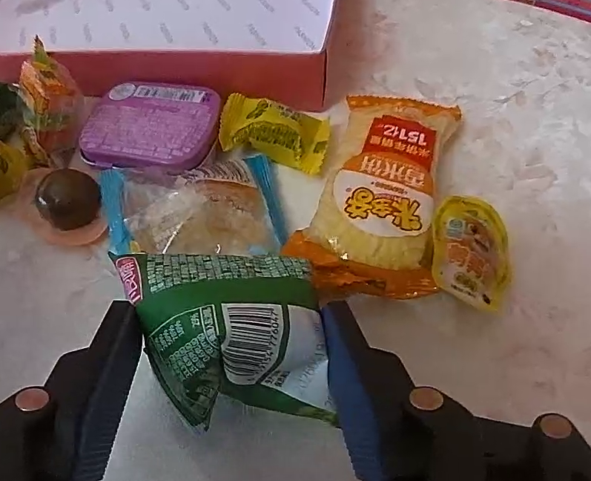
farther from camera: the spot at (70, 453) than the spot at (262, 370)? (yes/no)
No
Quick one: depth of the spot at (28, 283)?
14.8 centimetres
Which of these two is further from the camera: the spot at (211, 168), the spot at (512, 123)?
The spot at (512, 123)
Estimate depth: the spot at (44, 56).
16.6 centimetres
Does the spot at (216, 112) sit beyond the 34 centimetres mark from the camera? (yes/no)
No
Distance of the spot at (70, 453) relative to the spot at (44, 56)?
17.2 centimetres
